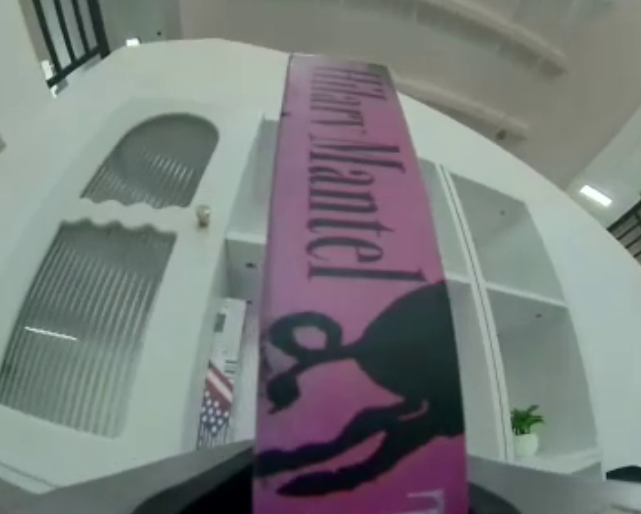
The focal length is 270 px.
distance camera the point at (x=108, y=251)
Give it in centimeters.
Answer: Close to 29.4 cm.
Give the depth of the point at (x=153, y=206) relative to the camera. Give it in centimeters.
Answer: 34.6 cm from the camera.
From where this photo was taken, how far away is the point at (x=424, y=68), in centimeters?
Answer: I'd say 396.7 cm.
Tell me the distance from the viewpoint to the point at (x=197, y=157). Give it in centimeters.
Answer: It's about 42.0 cm away.
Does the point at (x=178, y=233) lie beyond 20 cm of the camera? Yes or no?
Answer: Yes.
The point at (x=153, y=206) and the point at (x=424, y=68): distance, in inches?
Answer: Around 198.9 in, point to point.
